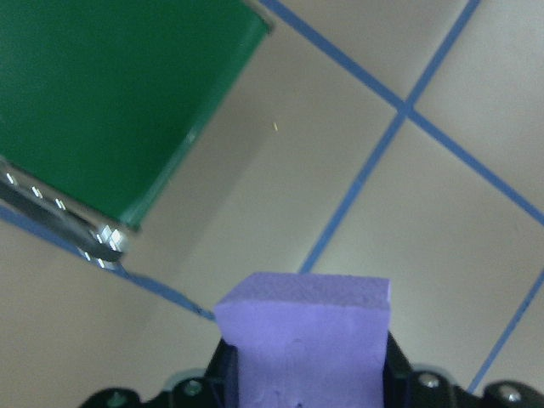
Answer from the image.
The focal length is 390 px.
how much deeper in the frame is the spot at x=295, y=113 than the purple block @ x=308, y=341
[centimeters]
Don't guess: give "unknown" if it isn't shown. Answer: 19.1
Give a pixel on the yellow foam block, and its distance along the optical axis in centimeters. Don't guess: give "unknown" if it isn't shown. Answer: unknown
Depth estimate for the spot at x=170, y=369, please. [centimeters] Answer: 33.2
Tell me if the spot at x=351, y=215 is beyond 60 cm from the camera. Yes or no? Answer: No.
